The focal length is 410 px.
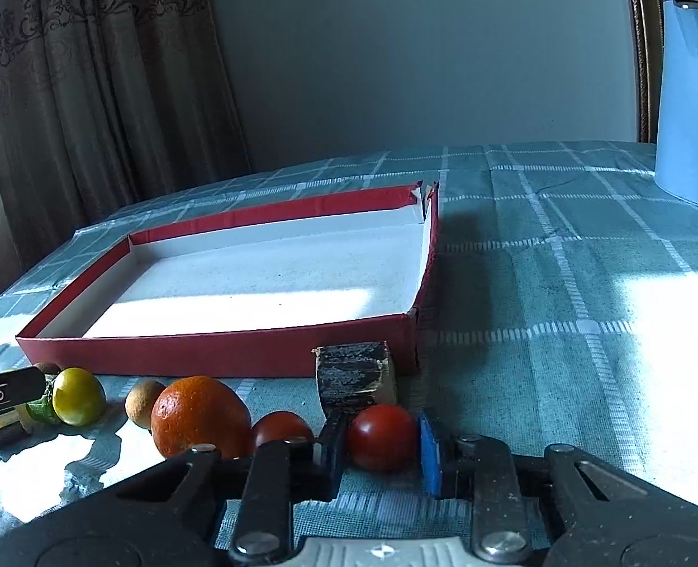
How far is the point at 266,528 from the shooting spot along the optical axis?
0.058 metres

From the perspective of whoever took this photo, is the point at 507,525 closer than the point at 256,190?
Yes

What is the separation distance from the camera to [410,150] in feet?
2.069

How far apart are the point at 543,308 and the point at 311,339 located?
5.11 inches

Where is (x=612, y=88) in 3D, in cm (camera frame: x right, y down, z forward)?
(62.4, -49.6, 79.3)

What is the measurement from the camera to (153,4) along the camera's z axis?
998 millimetres

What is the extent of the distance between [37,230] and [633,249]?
118.5 centimetres

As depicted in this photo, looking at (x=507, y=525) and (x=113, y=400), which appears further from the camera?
(x=113, y=400)

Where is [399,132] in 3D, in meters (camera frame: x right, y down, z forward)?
(0.140, -0.438, 1.151)

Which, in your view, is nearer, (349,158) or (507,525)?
(507,525)

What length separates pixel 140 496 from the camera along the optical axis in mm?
68

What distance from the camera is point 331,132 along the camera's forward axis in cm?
125.0

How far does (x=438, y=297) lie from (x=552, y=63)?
0.929 meters

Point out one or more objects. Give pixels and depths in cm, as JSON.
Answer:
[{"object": "cherry tomato", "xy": [384, 435], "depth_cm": 12.6}, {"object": "red box", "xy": [219, 348], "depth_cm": 20.9}]

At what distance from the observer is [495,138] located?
102.7cm

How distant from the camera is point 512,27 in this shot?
2.793 ft

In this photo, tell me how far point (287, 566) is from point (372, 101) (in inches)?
48.53

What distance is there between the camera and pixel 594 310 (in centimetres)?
20.7
